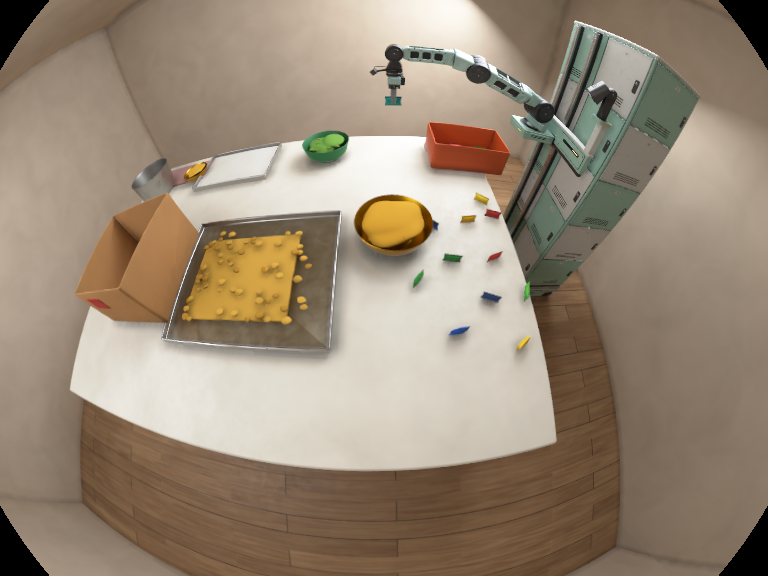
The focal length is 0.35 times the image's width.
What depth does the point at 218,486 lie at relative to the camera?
109.7 centimetres

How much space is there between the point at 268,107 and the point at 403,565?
3882 mm

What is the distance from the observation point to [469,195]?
3.921 feet

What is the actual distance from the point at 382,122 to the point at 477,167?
65.89 inches

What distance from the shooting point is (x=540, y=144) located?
1.141 m

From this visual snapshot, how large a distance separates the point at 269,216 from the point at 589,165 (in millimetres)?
1439

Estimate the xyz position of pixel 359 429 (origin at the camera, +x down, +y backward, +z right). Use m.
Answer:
(0.416, -0.704, -0.072)

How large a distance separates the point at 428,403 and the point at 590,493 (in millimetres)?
1677

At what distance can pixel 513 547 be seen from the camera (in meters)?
0.919

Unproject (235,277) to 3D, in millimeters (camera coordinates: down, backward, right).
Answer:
(-41, -924, -578)

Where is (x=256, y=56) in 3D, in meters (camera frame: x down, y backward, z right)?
(-2.165, -1.610, -1.192)

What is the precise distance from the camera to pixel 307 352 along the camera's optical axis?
0.808 meters

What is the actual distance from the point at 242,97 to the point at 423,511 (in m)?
3.714

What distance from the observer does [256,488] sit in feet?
3.700

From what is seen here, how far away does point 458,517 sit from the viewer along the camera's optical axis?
1.071 meters

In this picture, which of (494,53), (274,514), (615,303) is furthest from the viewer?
(494,53)

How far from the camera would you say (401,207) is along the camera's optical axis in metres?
0.993

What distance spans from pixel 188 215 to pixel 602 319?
114.11 inches

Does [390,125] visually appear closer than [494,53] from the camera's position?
No

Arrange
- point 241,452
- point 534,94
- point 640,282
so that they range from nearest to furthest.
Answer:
point 241,452, point 534,94, point 640,282

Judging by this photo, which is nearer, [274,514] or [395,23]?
[274,514]

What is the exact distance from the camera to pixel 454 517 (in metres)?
1.073
